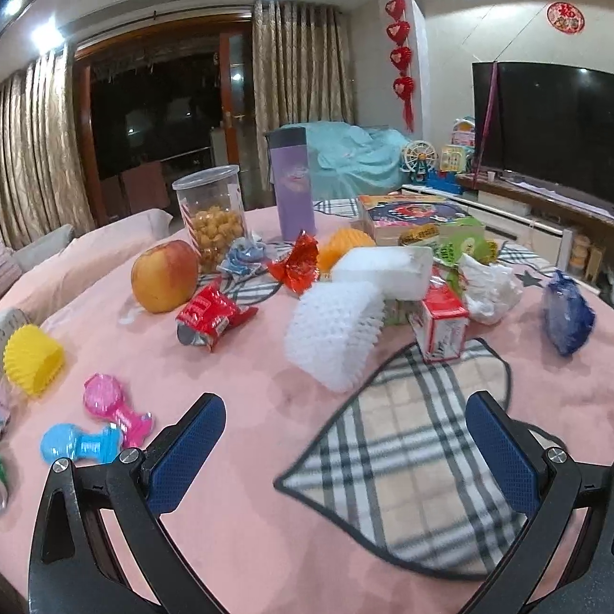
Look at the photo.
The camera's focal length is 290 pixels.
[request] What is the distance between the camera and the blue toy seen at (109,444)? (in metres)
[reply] ~0.143 metres
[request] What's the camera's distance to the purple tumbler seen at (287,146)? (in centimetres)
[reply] ~39.5 centimetres
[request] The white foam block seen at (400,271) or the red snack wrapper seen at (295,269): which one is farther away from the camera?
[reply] The red snack wrapper
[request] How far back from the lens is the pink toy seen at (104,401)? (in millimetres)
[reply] ~173 millimetres
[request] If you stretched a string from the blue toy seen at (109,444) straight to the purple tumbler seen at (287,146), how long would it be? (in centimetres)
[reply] ~44.1 centimetres
